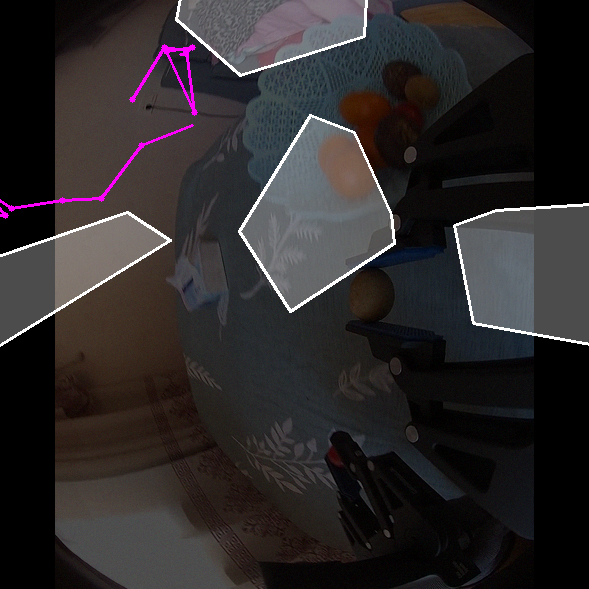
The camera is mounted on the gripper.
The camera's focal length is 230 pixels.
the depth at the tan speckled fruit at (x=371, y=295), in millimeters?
106 mm

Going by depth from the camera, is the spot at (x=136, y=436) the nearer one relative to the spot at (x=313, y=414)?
no

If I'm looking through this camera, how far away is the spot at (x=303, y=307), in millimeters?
248 mm

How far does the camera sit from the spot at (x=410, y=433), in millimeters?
63 mm

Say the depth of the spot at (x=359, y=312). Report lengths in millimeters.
112 mm

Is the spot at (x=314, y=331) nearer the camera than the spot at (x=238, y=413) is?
yes

